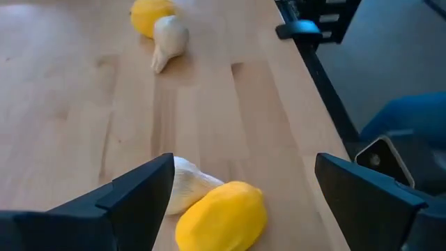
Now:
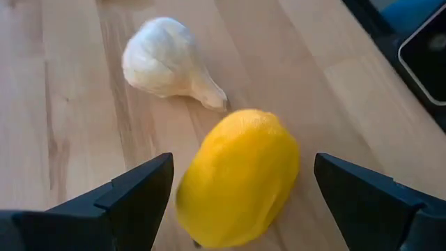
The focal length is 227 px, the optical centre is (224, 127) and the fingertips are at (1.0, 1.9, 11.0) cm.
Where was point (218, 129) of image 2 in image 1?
[213, 190]
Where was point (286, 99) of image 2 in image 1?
[270, 175]
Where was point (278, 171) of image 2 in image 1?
[245, 227]
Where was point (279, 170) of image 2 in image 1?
[246, 227]
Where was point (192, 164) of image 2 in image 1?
[192, 210]
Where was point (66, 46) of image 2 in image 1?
[127, 103]
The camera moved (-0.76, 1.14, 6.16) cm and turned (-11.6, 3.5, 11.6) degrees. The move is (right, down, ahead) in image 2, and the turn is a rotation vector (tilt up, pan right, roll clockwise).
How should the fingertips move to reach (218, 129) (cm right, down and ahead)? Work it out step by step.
In image 1: (213, 190)
Lens distortion: small
Corrected for the turn = (213, 190) rotated by (11.6, -3.5, -11.6) degrees = (208, 145)
Disparity in y = 145 - 129 = 16 px
Pixels from centre = 145 - 127 = 18 px
Depth = (focal length * move down - pixels from centre * move ahead) / disparity = (227 * 1.14 - 18 * 6.16) / 16 = (258.78 - 110.88) / 16 = 147.9 / 16 = 9.2 cm
Right of the camera = (x - centre x) * depth / focal length = (218 - 224) * 9.2 / 227 = -0.2 cm
Down from the camera = (y - centre y) * depth / focal length = (129 - 127) * 9.2 / 227 = 0.1 cm
Offset = (right, down, depth) - fingertips = (-0.2, 0.1, 9.2) - (1.0, 1.9, 11.0) = (-1.2, -1.8, -1.8) cm
Between the fingers? no
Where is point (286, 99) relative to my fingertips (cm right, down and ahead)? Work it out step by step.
In image 1: (270, 175)
Lens distortion: small
Corrected for the turn = (270, 175) rotated by (11.6, -3.5, -11.6) degrees = (259, 120)
Disparity in x = 259 - 286 = -27 px
Pixels from centre = 259 - 224 = 35 px
Depth = (focal length * move right - pixels from centre * move ahead) / disparity = (227 * (-0.76) - 35 * 6.16) / (-27) = (-172.52 - 215.6) / (-27) = -388.12 / (-27) = 14.4 cm
Right of the camera = (x - centre x) * depth / focal length = (286 - 224) * 14.4 / 227 = 3.9 cm
Down from the camera = (y - centre y) * depth / focal length = (99 - 127) * 14.4 / 227 = -1.8 cm
Offset = (right, down, depth) - fingertips = (3.9, -1.8, 14.4) - (1.0, 1.9, 11.0) = (2.9, -3.7, 3.4) cm
Between the fingers? no
